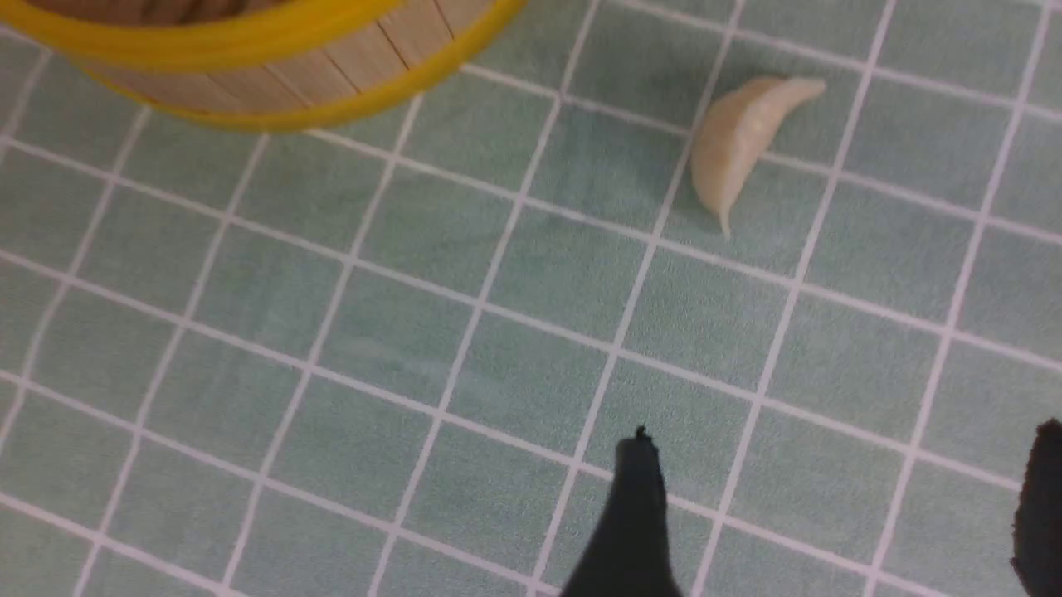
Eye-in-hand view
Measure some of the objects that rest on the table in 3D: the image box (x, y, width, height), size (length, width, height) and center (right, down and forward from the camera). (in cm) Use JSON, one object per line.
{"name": "garlic clove", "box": [690, 76, 136, 163], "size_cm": [5.6, 2.5, 2.5], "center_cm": [6.8, -5.2, 24.1]}

